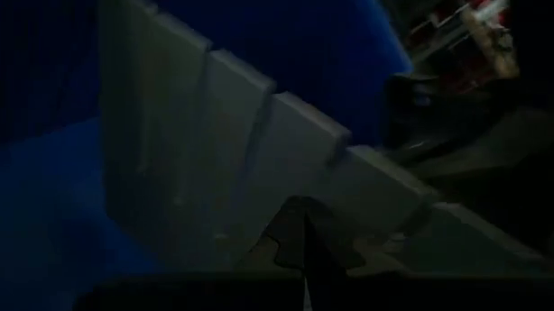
Q: Which of these is closer to the viewer: pixel (237, 193) or pixel (318, 85)? Answer in a sentence.
A: Pixel (237, 193) is nearer the lens.
Q: Which of these is closer to the viewer: pixel (76, 162) or pixel (272, 232)? Answer in a sentence.
A: Pixel (272, 232) is nearer the lens.
Q: Which of these is closer to the viewer: pixel (142, 62) or pixel (431, 201)? Answer in a sentence.
A: Pixel (431, 201) is nearer the lens.
Q: What's the z-distance of pixel (24, 211) from the camera, in millimeters? Tell me briefly.
A: 210 mm or so.
Q: Between pixel (431, 201) and pixel (237, 193), what's the distance, in millimeters? Answer in a sentence.
A: It's about 81 mm.
Q: I'm wondering how far pixel (272, 232) is from pixel (76, 162). (Unit: millimeters) Tell me briefly.
A: 239 mm or so.
Q: Pixel (318, 85) to pixel (142, 62), how far, in millimeters? Answer in a sentence.
A: It comes to 290 mm.
